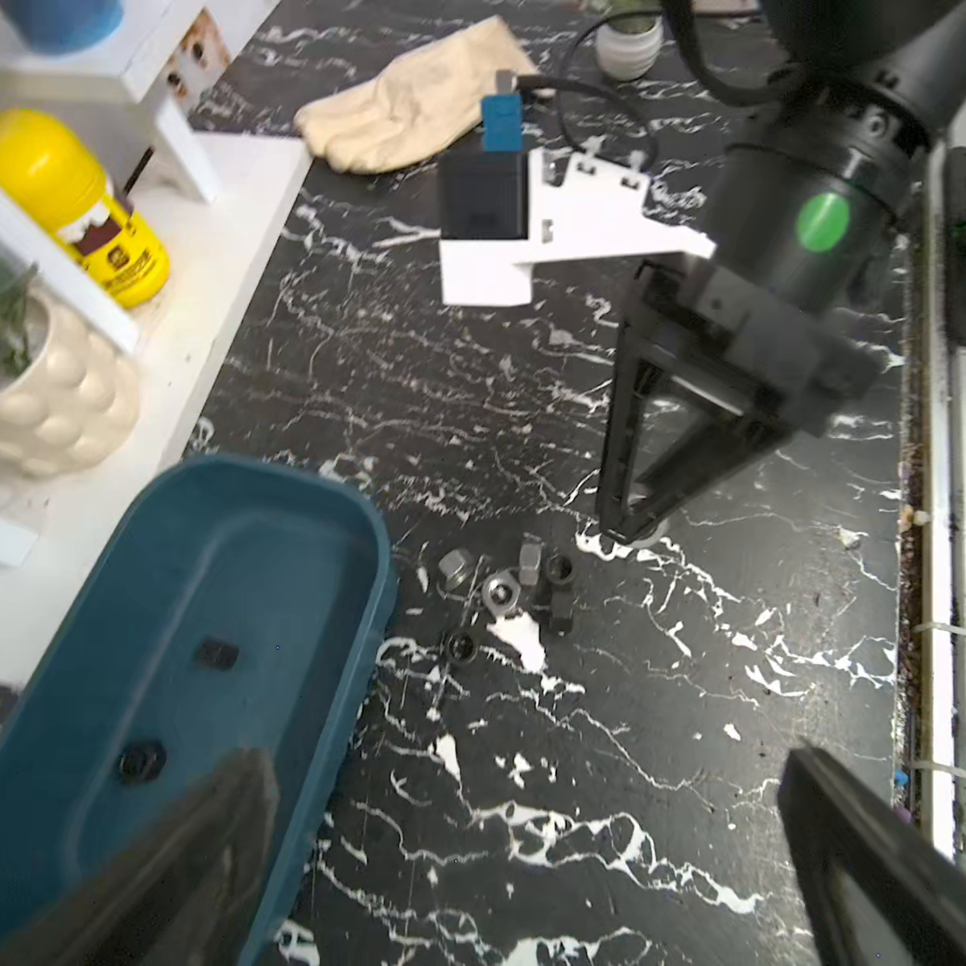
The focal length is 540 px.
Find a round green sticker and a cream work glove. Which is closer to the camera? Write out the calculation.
Round green sticker: at (823, 216), depth ≈ 17.0 cm
Cream work glove: at (389, 122), depth ≈ 52.7 cm
Compare the depths: 17.0 < 52.7
Closer to the camera: round green sticker
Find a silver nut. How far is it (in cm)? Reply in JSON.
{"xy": [459, 561], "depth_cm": 33.4}
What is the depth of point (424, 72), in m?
0.55
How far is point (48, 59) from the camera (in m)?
0.34
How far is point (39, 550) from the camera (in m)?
0.36
